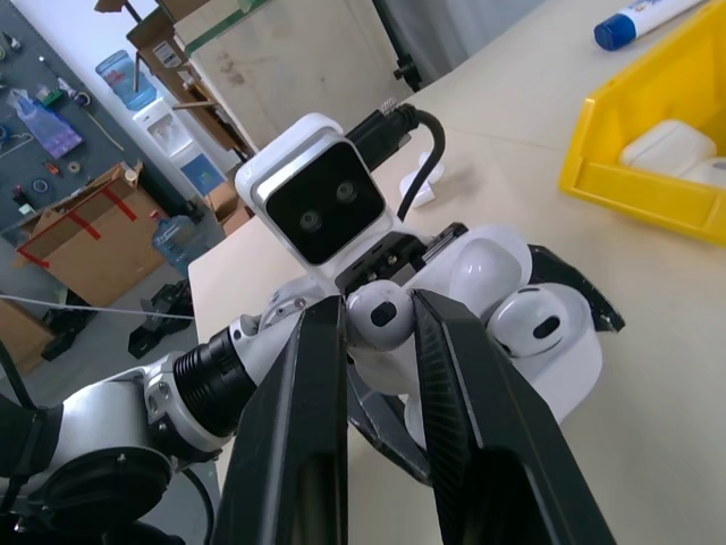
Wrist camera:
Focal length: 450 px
point (86, 501) observed depth	22.3 centimeters.
measured depth of point (650, 34)	49.4 centimeters.
point (446, 309) z-depth	8.6 centimeters.
depth to point (487, 152)	49.2 centimeters.
